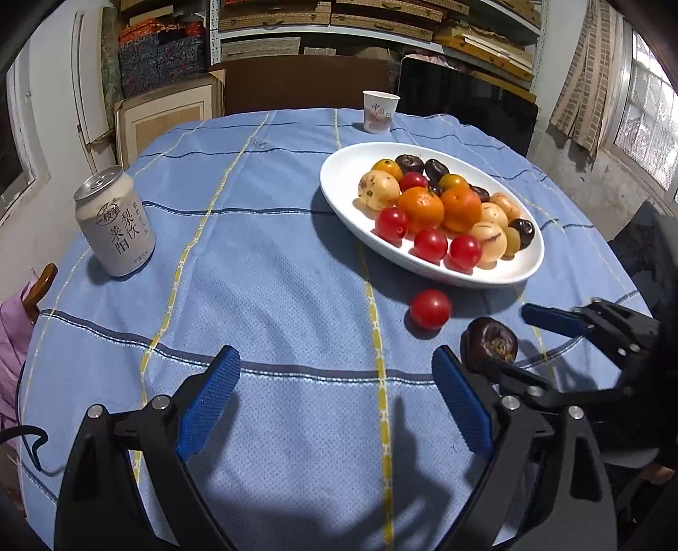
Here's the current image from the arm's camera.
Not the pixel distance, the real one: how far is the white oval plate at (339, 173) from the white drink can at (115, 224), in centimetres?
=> approximately 22.8 cm
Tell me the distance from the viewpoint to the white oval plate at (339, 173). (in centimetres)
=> approximately 26.8 cm
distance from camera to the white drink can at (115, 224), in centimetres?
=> approximately 15.1 cm
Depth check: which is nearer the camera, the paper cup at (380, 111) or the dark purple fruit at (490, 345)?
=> the dark purple fruit
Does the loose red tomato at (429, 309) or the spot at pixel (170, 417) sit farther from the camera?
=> the loose red tomato at (429, 309)
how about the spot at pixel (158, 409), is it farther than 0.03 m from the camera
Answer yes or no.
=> yes
